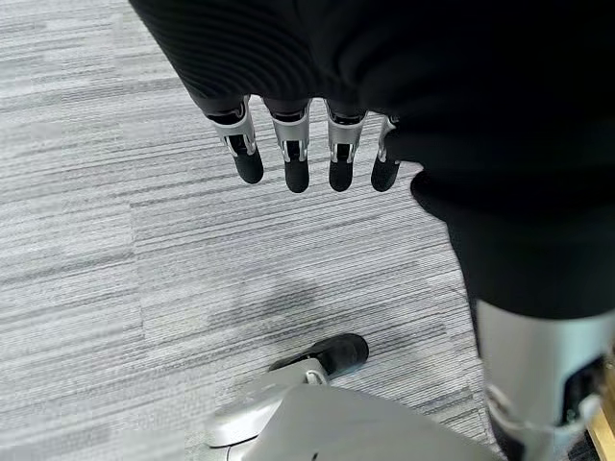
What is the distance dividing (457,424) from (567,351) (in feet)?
1.929

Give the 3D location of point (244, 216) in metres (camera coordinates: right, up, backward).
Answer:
(-0.141, 0.063, -0.607)

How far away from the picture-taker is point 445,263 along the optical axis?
2.035ft

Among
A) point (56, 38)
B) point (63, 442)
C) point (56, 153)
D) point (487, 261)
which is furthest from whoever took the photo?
point (56, 38)

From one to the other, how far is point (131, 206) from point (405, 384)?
622 mm

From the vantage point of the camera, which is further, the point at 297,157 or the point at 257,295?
the point at 257,295

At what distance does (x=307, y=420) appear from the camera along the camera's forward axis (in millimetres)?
219

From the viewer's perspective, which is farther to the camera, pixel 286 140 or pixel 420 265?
pixel 420 265

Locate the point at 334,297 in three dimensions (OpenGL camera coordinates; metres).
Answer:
(0.040, -0.096, -0.579)

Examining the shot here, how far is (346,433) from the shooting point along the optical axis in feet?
0.606

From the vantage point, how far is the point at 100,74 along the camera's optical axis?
2.217ft

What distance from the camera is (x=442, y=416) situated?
1.750 ft

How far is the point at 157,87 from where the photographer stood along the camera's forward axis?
67.7 cm

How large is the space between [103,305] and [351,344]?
44.5 cm

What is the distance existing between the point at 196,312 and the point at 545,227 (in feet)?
1.869

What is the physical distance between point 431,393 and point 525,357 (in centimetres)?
55.6

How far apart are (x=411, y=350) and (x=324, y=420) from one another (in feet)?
1.312

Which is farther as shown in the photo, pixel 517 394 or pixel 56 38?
pixel 56 38

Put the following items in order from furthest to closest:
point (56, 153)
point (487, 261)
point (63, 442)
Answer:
point (56, 153)
point (63, 442)
point (487, 261)

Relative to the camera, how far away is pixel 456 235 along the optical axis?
6.5 cm

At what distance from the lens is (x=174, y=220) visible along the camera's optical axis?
0.592 metres

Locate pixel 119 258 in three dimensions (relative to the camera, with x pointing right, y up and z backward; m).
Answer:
(-0.363, -0.020, -0.562)

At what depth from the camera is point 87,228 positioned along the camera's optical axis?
573 millimetres
